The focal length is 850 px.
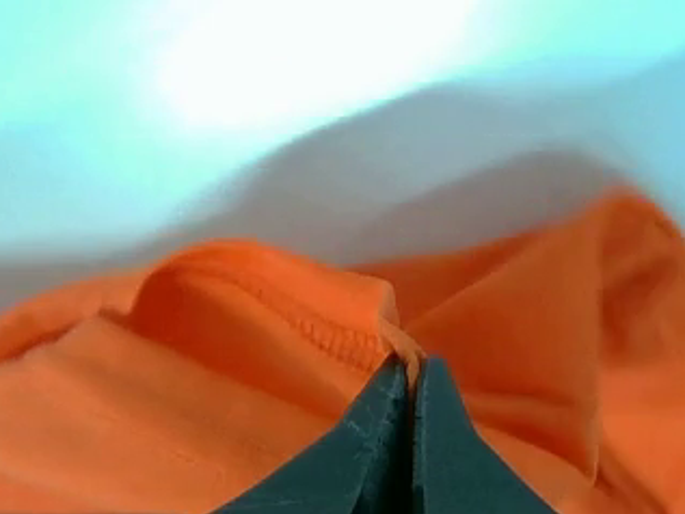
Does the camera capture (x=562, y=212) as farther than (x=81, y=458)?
No

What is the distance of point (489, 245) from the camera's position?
0.872 feet

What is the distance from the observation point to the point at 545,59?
0.239 m

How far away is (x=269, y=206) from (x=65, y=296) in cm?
7.7

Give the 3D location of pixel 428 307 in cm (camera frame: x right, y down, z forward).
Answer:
(2.6, 1.5, 25.5)

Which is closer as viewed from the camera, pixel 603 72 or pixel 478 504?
pixel 478 504

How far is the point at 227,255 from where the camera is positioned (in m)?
0.262

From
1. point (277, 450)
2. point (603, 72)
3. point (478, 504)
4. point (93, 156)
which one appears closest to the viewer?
point (478, 504)

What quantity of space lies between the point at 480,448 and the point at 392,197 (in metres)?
0.175

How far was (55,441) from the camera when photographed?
29.0cm

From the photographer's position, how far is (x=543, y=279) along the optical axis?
0.753 feet

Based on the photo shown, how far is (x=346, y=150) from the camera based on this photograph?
0.268 m

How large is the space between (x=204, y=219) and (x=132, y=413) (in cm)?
6.7

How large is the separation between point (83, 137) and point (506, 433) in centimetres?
16.9

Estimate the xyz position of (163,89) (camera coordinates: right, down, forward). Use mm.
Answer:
(-56, -53, 278)

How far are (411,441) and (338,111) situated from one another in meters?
0.170

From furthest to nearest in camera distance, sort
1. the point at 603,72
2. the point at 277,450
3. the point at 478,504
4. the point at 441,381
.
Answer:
the point at 277,450 > the point at 603,72 > the point at 441,381 > the point at 478,504

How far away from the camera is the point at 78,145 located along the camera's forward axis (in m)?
0.295

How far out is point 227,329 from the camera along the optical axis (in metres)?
0.269

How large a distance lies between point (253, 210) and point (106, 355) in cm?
6.5

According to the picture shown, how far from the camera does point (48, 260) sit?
12.51 inches

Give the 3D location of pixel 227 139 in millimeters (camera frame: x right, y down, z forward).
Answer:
(-36, -38, 278)

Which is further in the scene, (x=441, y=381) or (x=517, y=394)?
(x=517, y=394)
